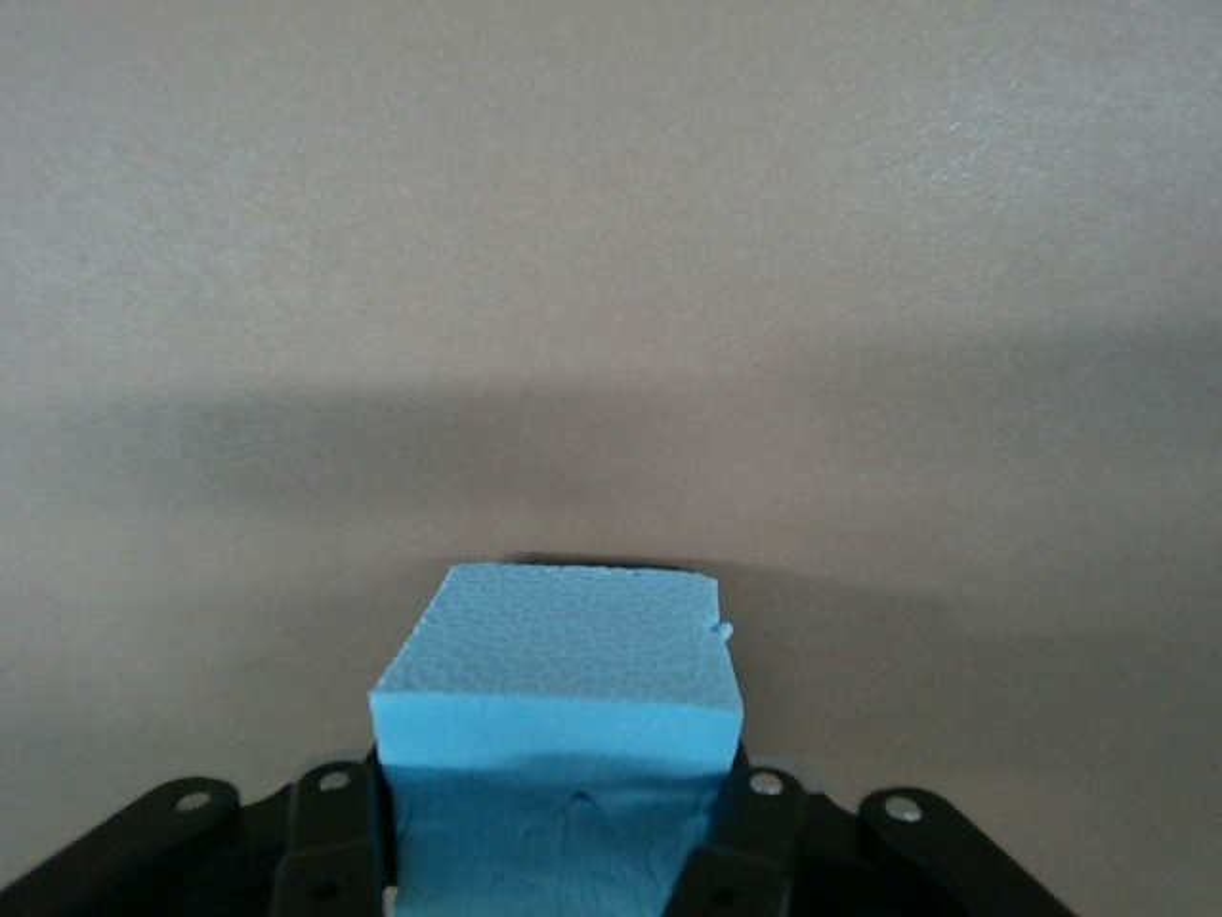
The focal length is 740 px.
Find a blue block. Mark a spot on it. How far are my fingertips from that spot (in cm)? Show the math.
Where the fingertips would meet: at (570, 746), depth ≈ 16.4 cm
Blue block: at (558, 705), depth ≈ 12.0 cm
Ahead = object depth − fingertip depth = 12.0 − 16.4 = -4.4 cm
Right of the fingertips ≈ 0.1 cm
Down from the fingertips ≈ -2.4 cm
Straight-line distance = √(ahead² + right² + down²) = √((-4.4)² + 0.1² + (-2.4)²) = 5.0 cm
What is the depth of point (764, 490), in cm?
16.2
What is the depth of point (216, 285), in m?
0.164
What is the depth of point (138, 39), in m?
0.154
